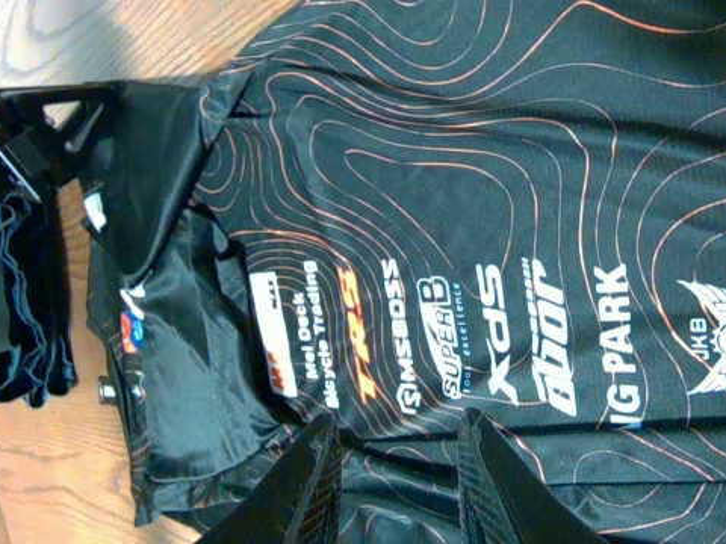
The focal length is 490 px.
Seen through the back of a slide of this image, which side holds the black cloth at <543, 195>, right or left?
Left
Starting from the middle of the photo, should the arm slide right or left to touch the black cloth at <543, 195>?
Right
